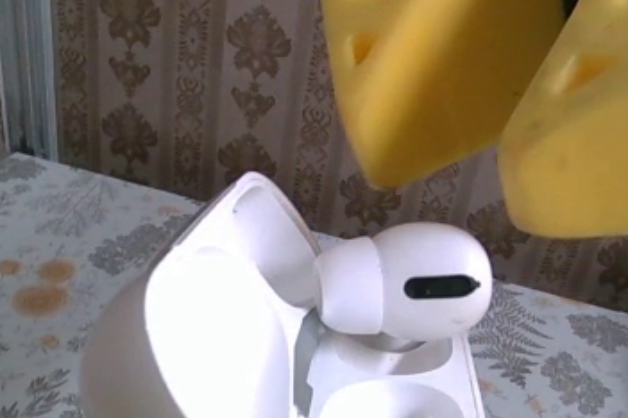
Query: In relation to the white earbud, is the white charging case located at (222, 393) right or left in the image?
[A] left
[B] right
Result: A
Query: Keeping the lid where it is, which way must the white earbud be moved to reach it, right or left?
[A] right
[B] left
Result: B
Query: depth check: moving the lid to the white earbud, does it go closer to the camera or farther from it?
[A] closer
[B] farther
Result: B
